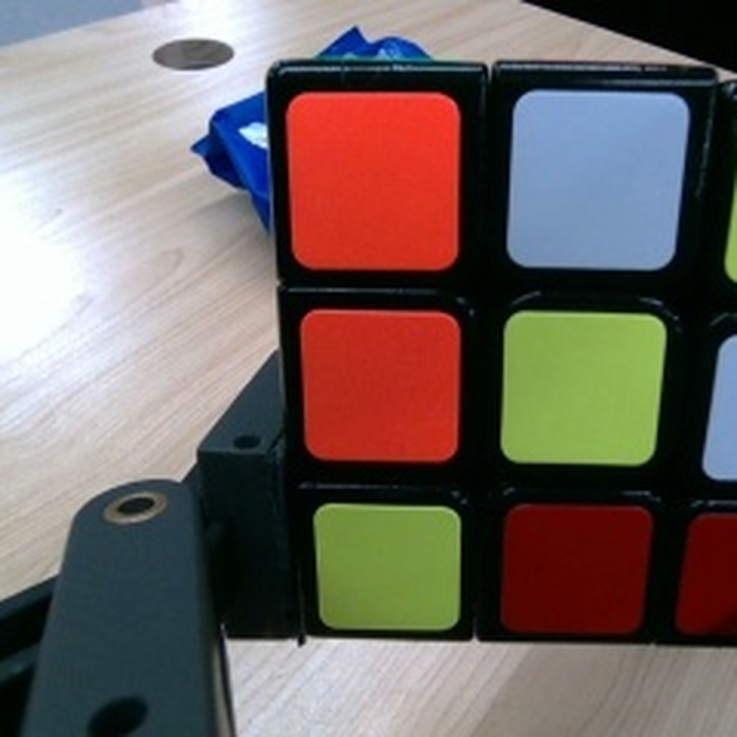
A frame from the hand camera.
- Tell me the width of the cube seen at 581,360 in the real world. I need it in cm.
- I'd put it at 1.6 centimeters.
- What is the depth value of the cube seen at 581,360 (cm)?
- 6.8 centimeters from the camera.
